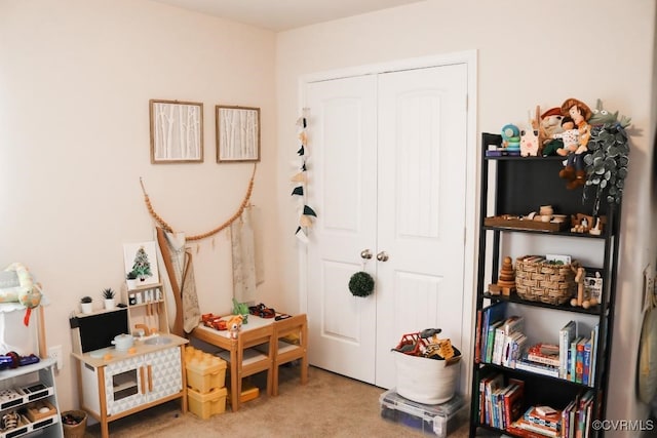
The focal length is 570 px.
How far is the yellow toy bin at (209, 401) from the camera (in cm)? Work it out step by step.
Edge pixels: (187, 403), (226, 403)
True size ≈ 22.6 cm
Apparent size = 226 - 187 = 39 px
Distance = focal length × true size / apparent size = 570 × 22.6 / 39 = 330.3 cm
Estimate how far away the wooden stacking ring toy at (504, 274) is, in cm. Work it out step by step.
Edge pixels: (512, 259), (491, 295)
True size ≈ 20.9 cm
Apparent size = √((512 - 491)² + (295 - 259)²) = 42 px
Distance = focal length × true size / apparent size = 570 × 20.9 / 42 = 283.6 cm
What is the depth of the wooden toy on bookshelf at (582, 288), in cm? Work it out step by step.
Edge pixels: (578, 266), (593, 306)
True size ≈ 19.5 cm
Apparent size = √((593 - 578)² + (306 - 266)²) = 43 px
Distance = focal length × true size / apparent size = 570 × 19.5 / 43 = 258.5 cm
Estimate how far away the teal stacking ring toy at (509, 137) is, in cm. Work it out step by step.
Edge pixels: (510, 123), (510, 154)
True size ≈ 15.1 cm
Apparent size = 154 - 123 = 31 px
Distance = focal length × true size / apparent size = 570 × 15.1 / 31 = 277.6 cm
